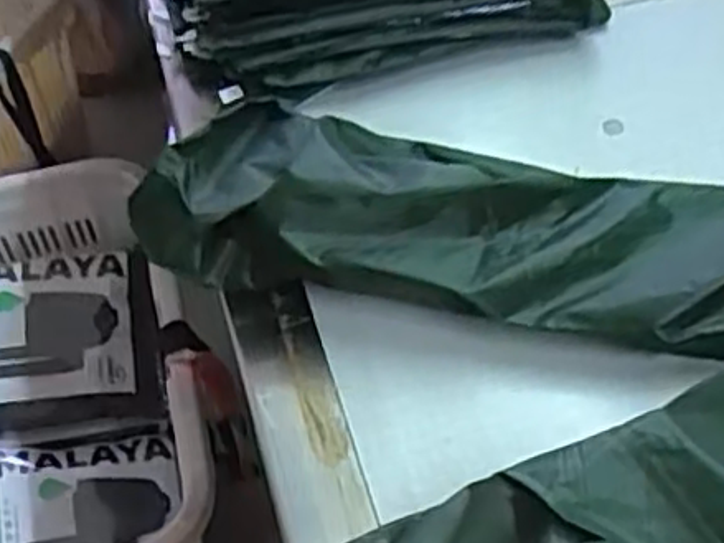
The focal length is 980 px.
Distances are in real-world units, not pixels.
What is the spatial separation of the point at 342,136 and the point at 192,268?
120 millimetres

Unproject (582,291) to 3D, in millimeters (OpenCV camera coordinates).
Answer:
(124, 12, 559)

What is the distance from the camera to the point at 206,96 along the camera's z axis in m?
0.74

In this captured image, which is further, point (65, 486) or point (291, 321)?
point (65, 486)

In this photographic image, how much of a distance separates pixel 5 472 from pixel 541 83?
78.4 centimetres

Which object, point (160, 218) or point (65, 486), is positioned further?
point (65, 486)

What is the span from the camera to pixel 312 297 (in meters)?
0.58

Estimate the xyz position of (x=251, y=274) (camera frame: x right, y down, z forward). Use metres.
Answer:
(-0.067, 0.003, 0.595)

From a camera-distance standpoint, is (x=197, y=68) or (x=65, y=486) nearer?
(x=197, y=68)

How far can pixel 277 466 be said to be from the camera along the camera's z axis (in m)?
0.53

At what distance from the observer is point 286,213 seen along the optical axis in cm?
56.0

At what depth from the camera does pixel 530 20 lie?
0.74 m

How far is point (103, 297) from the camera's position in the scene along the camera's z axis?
1.24 m

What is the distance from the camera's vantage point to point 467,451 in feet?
1.75

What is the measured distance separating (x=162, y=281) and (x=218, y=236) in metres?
0.57

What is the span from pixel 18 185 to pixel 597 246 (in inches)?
34.51

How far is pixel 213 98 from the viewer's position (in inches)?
28.82

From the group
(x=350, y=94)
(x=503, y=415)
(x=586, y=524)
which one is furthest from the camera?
(x=350, y=94)

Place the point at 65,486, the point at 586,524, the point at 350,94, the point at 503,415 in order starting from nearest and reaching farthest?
1. the point at 586,524
2. the point at 503,415
3. the point at 350,94
4. the point at 65,486

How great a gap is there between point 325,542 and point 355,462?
0.163 feet

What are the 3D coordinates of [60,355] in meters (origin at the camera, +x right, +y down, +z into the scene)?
(-0.370, 0.103, 1.186)

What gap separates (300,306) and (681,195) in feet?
0.77

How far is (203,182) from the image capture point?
0.56 meters
